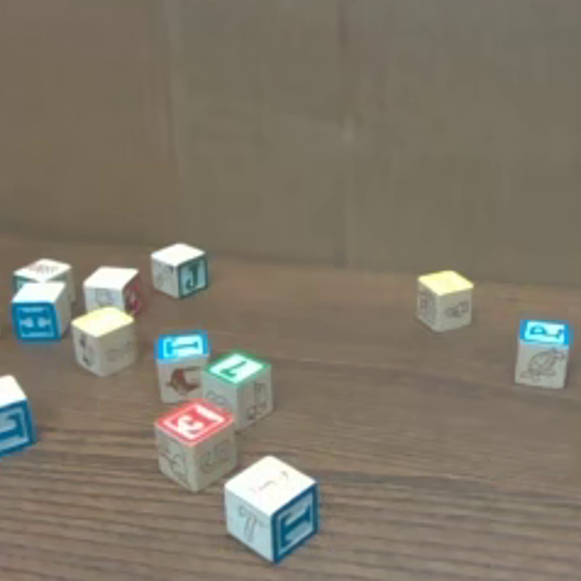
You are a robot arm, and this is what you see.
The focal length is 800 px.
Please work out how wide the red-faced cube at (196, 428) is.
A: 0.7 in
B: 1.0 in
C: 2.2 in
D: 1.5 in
D: 1.5 in
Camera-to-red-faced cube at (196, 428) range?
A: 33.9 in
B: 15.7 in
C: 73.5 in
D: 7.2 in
B: 15.7 in
